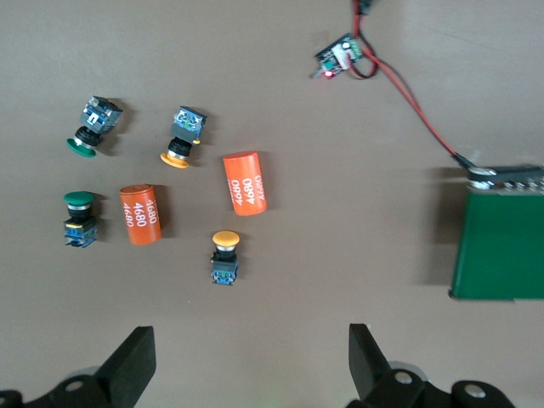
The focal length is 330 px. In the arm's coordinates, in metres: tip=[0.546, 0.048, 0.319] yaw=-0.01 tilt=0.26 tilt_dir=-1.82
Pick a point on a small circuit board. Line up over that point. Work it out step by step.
Small circuit board: pixel (342, 53)
Where the gripper would land: (280, 174)
Error right in the image ≈ 0.079 m
Error up in the image ≈ 0.156 m
Image right, in the arm's axes = (cos(yaw), sin(yaw)) = (cos(-0.01), sin(-0.01)) = (1.000, -0.010)
Image up, in the arm's axes = (-sin(yaw), cos(yaw)) = (0.010, 1.000)
Move = error right × image right + error up × image up = 0.079 × (1.000, -0.010) + 0.156 × (0.010, 1.000) = (0.081, 0.155) m
New position = tip + move = (0.546, 0.048) + (0.081, 0.155) = (0.627, 0.203) m
Distance to move = √(0.081² + 0.155²) = 0.175 m
Lined up to begin with (within 0.02 m)? 0.175 ≥ 0.02, so no
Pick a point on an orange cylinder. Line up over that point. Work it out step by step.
Orange cylinder: pixel (138, 201)
Where the gripper would land: (280, 174)
Error right in the image ≈ -0.196 m
Error up in the image ≈ -0.028 m
Image right, in the arm's axes = (cos(yaw), sin(yaw)) = (cos(-0.01), sin(-0.01)) = (1.000, -0.010)
Image up, in the arm's axes = (-sin(yaw), cos(yaw)) = (0.010, 1.000)
Move = error right × image right + error up × image up = -0.196 × (1.000, -0.010) + (-0.028) × (0.010, 1.000) = (-0.196, -0.026) m
New position = tip + move = (0.546, 0.048) + (-0.196, -0.026) = (0.350, 0.022) m
Distance to move = √((-0.196)² + (-0.026)²) = 0.198 m
Lined up to begin with (within 0.02 m)? 0.198 ≥ 0.02, so no
